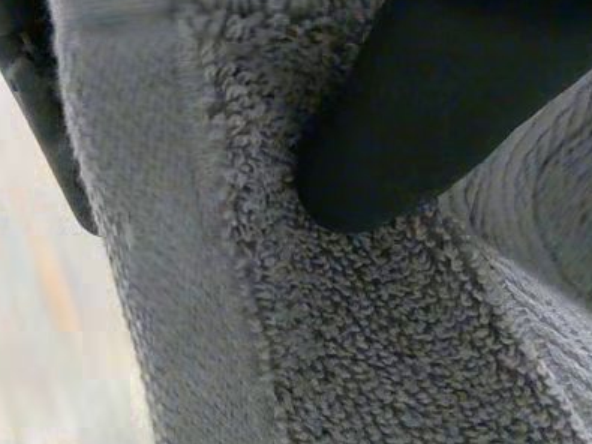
**If I'm looking through this camera, how far away is the spot at 23,368? Use mm. Leave out the unit.**
508

**The spot at 60,300 from the spot at 47,291, distance? Use mm. Leave out the unit.**
15

**Distance between the spot at 35,335 and the spot at 23,368 please
Use mm. Leave out the unit.**
30

**Is the spot at 60,300 less than 740 mm away from where the picture was taken? True or false?**
True.

